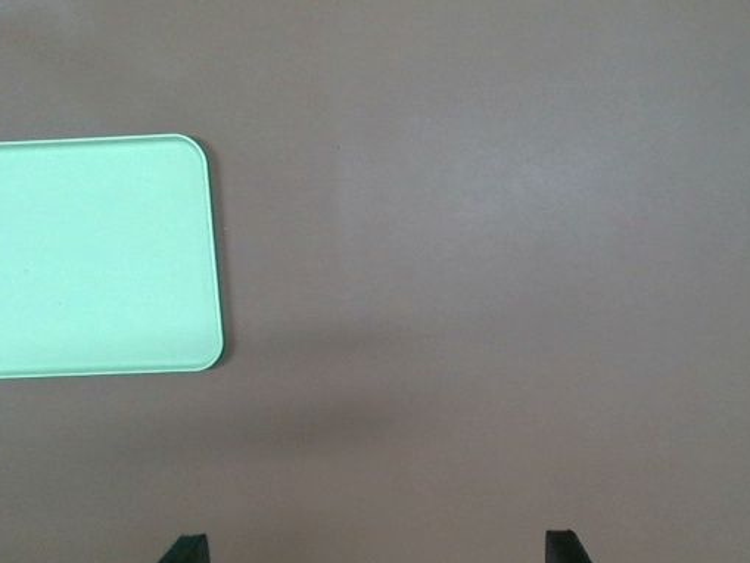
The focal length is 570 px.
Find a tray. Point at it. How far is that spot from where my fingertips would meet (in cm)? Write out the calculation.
Where the fingertips would meet: pixel (378, 540), depth ≈ 16.4 cm
Tray: pixel (80, 255), depth ≈ 64.9 cm
Ahead = object depth - fingertip depth = 64.9 - 16.4 = 48.5 cm
Right of the fingertips ≈ -37.5 cm
Down from the fingertips ≈ -14.8 cm
Total distance = √(ahead² + right² + down²) = √(48.5² + (-37.5)² + (-14.8)²) = 63.1 cm
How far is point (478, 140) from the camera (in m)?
0.62
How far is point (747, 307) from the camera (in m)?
0.64
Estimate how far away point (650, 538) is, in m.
0.69
